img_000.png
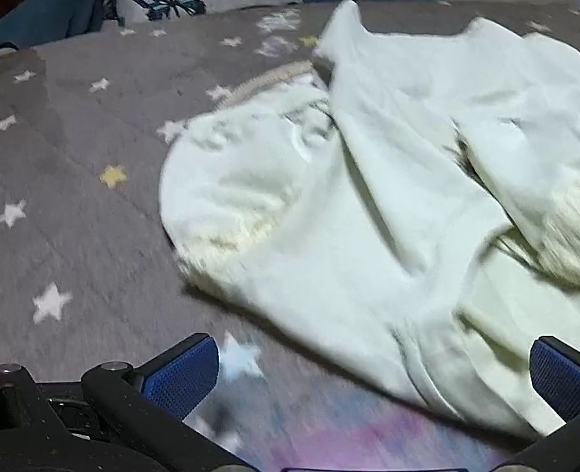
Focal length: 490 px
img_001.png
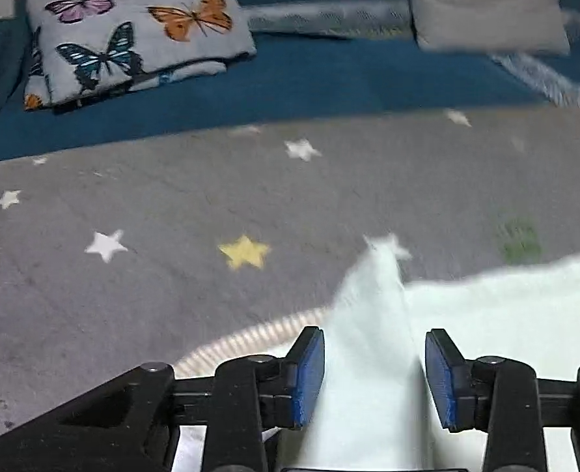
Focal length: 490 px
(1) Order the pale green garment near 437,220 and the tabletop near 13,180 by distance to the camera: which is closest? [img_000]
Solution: the pale green garment
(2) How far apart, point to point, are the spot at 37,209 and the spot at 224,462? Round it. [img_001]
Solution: 28 cm
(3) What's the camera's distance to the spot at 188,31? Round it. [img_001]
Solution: 124 cm
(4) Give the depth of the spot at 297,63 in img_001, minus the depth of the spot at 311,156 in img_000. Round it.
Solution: 106 cm
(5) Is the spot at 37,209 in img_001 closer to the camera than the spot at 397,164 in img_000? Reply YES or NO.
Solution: NO
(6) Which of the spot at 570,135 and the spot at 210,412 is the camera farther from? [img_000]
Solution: the spot at 570,135
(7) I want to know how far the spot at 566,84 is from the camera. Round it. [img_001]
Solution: 123 cm
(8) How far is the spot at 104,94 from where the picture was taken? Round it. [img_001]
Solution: 120 cm
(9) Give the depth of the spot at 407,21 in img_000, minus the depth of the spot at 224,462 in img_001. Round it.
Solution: 42 cm
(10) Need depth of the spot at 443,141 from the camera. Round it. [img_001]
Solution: 34 cm
